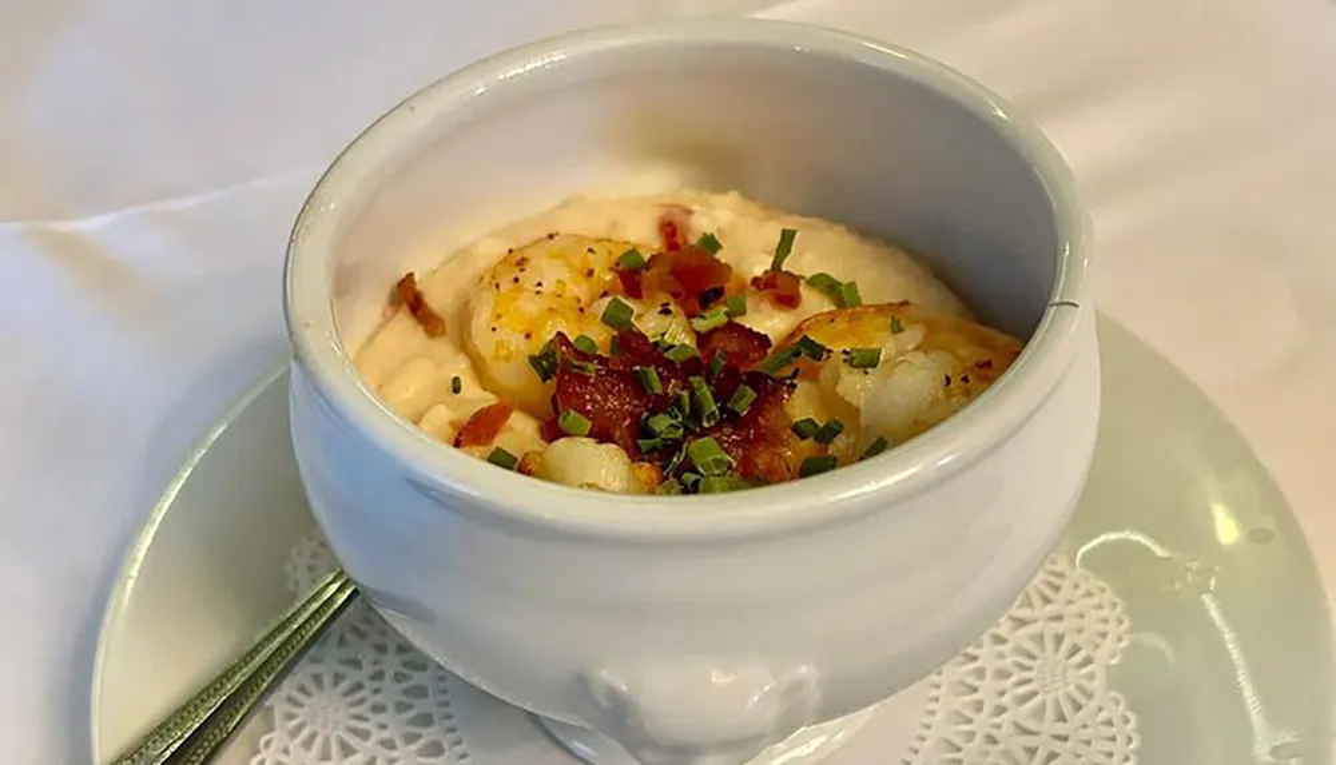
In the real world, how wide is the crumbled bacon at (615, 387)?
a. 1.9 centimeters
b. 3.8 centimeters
a
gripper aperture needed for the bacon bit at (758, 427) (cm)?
1.1 centimeters.
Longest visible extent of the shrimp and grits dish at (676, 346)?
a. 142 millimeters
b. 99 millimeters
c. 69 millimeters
b
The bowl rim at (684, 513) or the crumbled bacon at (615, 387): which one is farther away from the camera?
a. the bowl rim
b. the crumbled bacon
b
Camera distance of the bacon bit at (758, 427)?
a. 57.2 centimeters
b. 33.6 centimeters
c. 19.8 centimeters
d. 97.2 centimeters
b
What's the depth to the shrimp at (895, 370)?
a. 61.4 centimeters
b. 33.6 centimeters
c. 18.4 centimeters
b
